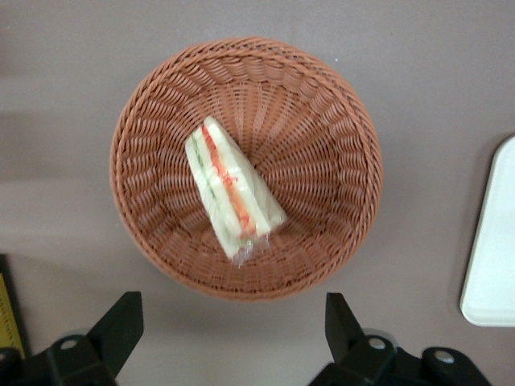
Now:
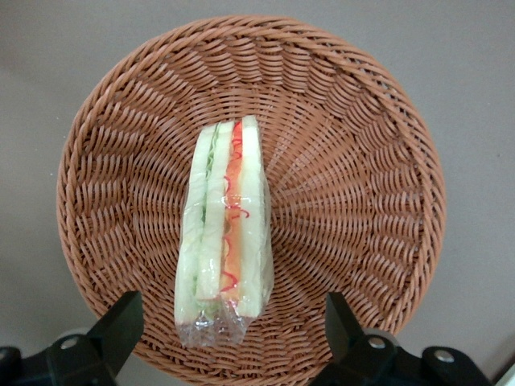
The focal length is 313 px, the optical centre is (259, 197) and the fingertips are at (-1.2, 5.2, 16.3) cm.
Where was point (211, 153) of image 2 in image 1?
[198, 155]
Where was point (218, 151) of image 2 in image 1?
[201, 151]
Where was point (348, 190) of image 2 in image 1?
[316, 144]
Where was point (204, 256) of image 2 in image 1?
[223, 215]
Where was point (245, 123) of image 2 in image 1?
[208, 124]
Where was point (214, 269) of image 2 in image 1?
[233, 219]
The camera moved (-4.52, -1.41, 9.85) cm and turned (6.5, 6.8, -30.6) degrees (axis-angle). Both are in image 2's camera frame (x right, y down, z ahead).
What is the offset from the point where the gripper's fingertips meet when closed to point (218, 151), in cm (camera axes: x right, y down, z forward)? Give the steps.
In image 1: (201, 151)
Lens distortion: small
With the camera's turn undone = (201, 151) rotated by (-6.5, -6.8, 30.6) degrees = (187, 152)
Parallax in x = 187 − 218 = -31 px
Pixels from centre = 187 − 259 = -72 px
Depth = (focal length × move right − pixels from centre × move ahead) ÷ parallax = (313 × (-4.52) − (-72) × 9.85) ÷ (-31) = (-1414.76 − (-709.2)) ÷ (-31) = -705.56 ÷ (-31) = 22.8 cm
Right of the camera = (x − centre x) × depth ÷ focal length = (218 − 259) × 22.8 ÷ 313 = -3.0 cm
Down from the camera = (y − centre y) × depth ÷ focal length = (151 − 197) × 22.8 ÷ 313 = -3.4 cm
From the fingertips = (right, down, depth) − fingertips = (-3.0, -3.4, 22.8) − (-1.2, 5.2, 16.3) = (-1.8, -8.6, 6.5) cm
If I closed now, would that point be between the fingertips? no
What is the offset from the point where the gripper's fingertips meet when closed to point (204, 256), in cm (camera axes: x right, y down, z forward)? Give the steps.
In image 1: (223, 215)
Lens distortion: small
With the camera's turn undone = (223, 215) rotated by (-6.5, -6.8, 30.6) degrees = (172, 219)
Parallax in y = 219 − 256 = -37 px
Pixels from centre = 219 − 197 = 22 px
Depth = (focal length × move down − pixels from centre × move ahead) ÷ parallax = (313 × (-1.41) − 22 × 9.85) ÷ (-37) = (-441.33 − 216.7) ÷ (-37) = -658.03 ÷ (-37) = 17.8 cm
Right of the camera = (x − centre x) × depth ÷ focal length = (204 − 259) × 17.8 ÷ 313 = -3.1 cm
Down from the camera = (y − centre y) × depth ÷ focal length = (256 − 197) × 17.8 ÷ 313 = 3.4 cm
From the fingertips = (right, down, depth) − fingertips = (-3.1, 3.4, 17.8) − (-1.2, 5.2, 16.3) = (-1.9, -1.8, 1.5) cm
If I closed now, would that point be between the fingertips? no
